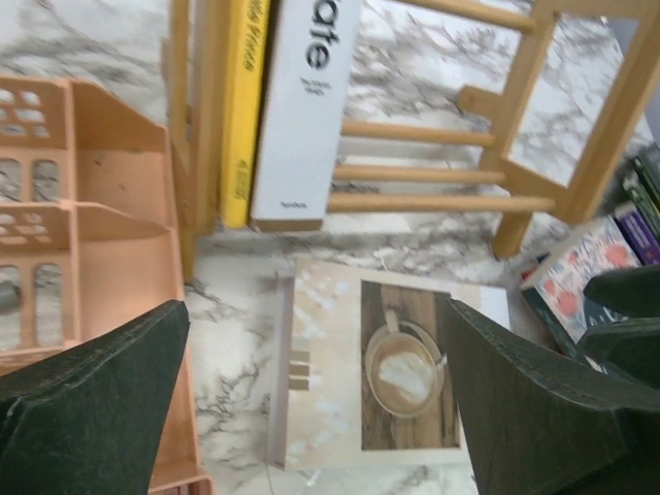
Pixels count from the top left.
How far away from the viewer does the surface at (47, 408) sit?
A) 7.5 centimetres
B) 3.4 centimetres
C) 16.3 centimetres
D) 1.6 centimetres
A
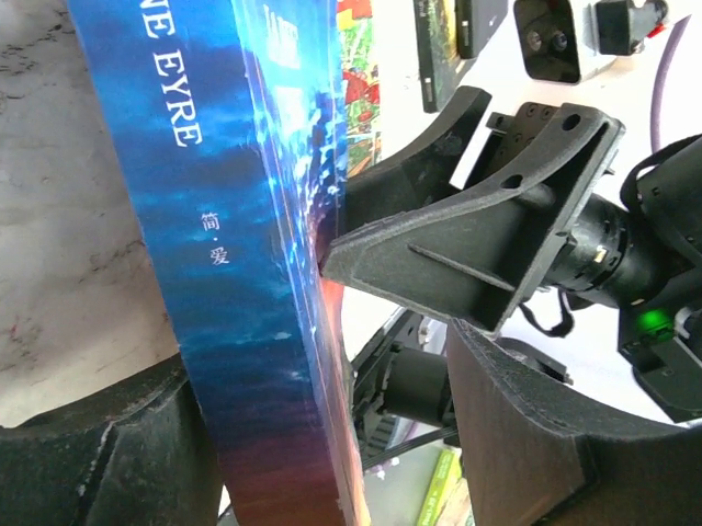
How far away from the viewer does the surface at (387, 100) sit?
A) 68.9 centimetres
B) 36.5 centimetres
B
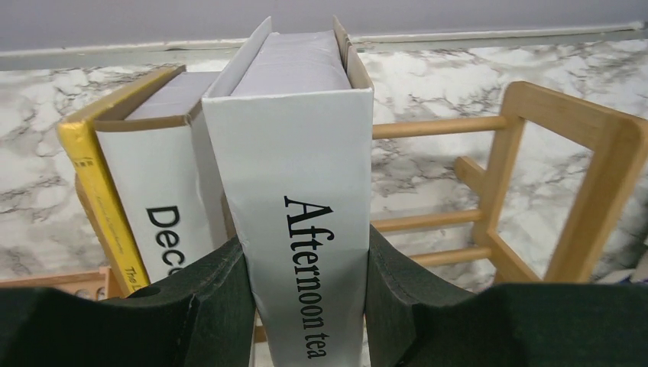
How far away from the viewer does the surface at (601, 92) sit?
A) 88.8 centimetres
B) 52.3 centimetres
B
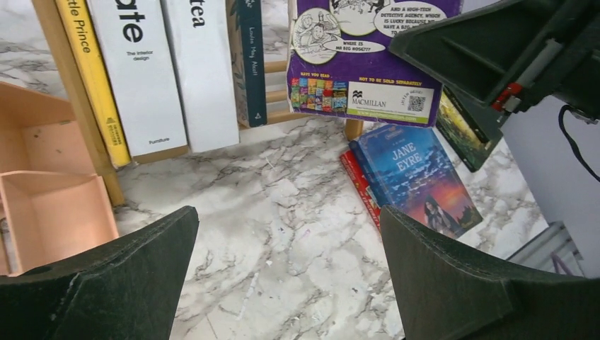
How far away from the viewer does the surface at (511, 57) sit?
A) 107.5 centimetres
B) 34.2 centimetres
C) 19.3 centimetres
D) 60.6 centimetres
C
